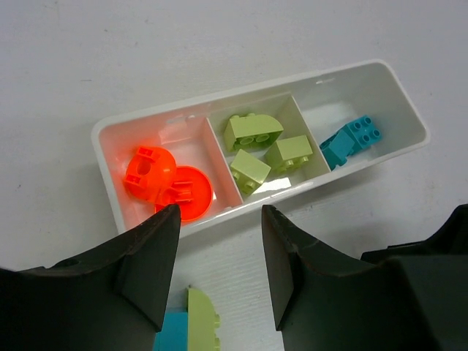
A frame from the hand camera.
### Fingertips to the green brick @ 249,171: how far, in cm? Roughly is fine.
roughly 9 cm

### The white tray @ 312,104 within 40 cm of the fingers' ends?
yes

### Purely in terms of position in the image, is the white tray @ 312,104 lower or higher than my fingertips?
higher

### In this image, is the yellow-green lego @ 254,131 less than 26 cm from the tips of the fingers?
yes

